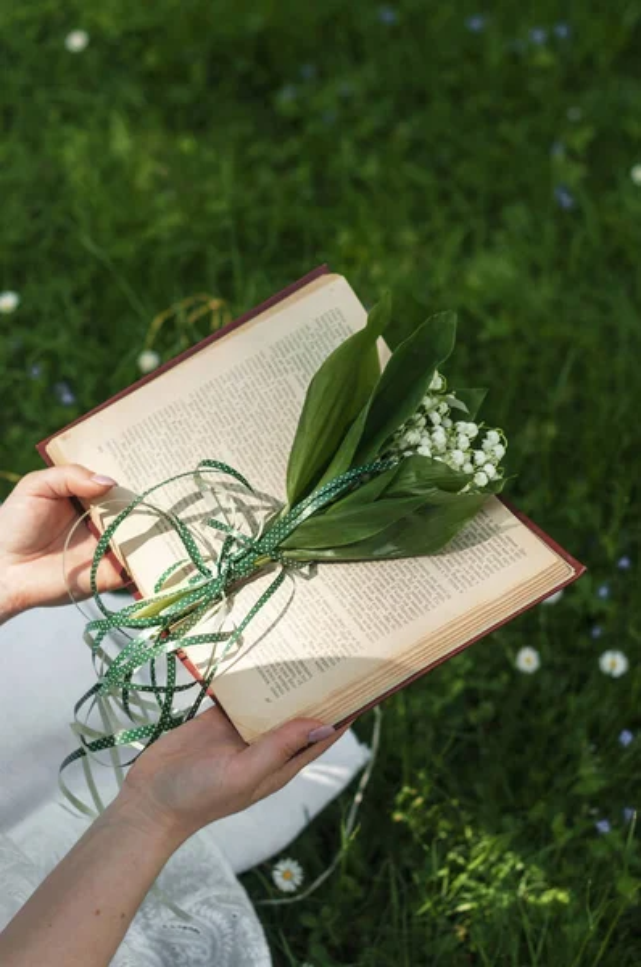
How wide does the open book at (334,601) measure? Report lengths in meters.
0.243
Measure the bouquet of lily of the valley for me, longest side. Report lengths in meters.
0.318
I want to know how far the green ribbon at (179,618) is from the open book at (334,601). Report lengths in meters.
0.092
